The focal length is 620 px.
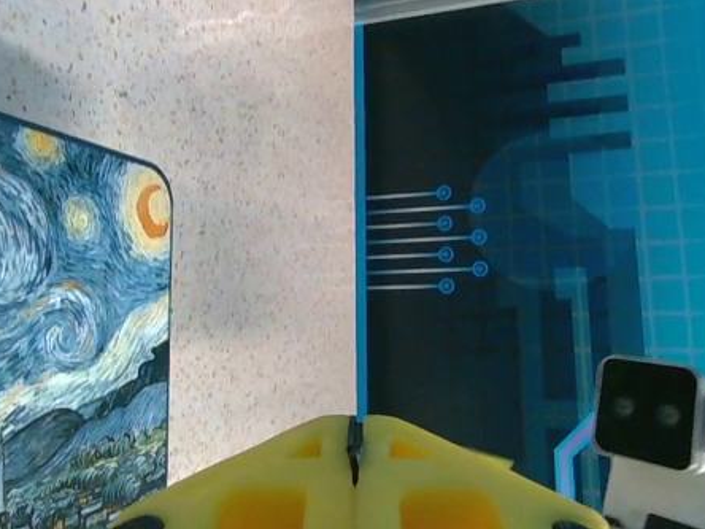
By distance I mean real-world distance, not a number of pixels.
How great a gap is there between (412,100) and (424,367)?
1.070 ft

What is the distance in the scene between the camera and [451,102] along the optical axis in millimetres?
748

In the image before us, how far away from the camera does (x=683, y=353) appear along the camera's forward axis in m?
0.64

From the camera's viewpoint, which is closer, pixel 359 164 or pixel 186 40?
pixel 186 40

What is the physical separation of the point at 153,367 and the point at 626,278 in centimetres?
57.6

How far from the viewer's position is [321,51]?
2.017 feet

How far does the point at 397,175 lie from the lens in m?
0.76

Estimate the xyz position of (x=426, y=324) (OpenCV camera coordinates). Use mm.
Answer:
(86, 70, 730)

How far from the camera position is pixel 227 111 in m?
0.43

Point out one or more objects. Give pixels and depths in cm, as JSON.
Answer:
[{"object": "key", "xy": [353, 450], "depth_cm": 7.9}]

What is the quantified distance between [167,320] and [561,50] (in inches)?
24.99

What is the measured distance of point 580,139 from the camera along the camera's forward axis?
696 millimetres

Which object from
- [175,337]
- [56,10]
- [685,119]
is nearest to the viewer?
[56,10]

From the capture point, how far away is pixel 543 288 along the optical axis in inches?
27.24

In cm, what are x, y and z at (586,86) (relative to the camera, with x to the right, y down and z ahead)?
(26.9, -20.5, 69.9)

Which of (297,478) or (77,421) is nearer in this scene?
(297,478)

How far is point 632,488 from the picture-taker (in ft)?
0.84

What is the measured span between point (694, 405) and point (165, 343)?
207 mm
